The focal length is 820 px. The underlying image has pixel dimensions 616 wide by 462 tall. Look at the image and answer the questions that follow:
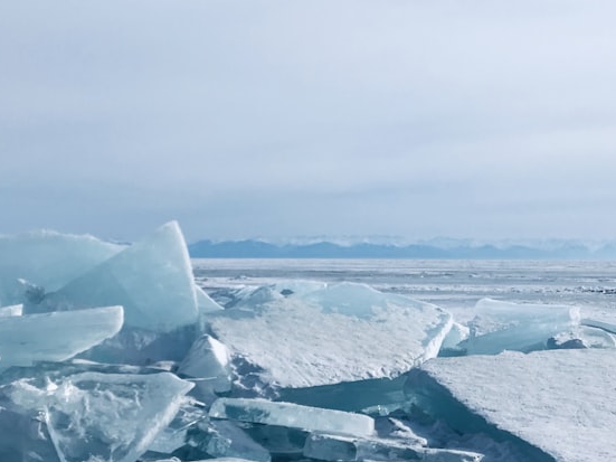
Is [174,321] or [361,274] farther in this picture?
[361,274]

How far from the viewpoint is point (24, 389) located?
2.71m

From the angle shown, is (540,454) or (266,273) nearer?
(540,454)

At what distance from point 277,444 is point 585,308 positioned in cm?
869

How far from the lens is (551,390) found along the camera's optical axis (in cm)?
311

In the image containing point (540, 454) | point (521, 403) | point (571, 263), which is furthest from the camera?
point (571, 263)

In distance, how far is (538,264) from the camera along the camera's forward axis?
157ft

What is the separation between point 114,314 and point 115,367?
0.24m

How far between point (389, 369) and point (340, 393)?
0.24 metres

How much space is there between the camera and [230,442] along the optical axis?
107 inches

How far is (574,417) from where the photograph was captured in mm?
2766

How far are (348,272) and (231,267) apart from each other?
841cm

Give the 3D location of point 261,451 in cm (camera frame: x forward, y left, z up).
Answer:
(269, 16, -73)

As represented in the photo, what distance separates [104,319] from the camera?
3371mm

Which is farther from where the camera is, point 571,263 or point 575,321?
point 571,263

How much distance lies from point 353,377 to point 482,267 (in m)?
36.9

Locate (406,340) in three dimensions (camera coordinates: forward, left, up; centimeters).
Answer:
(393, -48, -53)

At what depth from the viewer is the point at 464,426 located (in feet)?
9.81

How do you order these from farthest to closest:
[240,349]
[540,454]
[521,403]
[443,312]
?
[443,312]
[240,349]
[521,403]
[540,454]

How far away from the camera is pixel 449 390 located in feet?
10.2

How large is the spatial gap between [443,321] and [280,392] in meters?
1.37

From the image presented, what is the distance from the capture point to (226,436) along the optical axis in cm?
275

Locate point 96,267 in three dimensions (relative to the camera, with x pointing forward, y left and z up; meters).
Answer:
(4.16, 1.07, -0.19)
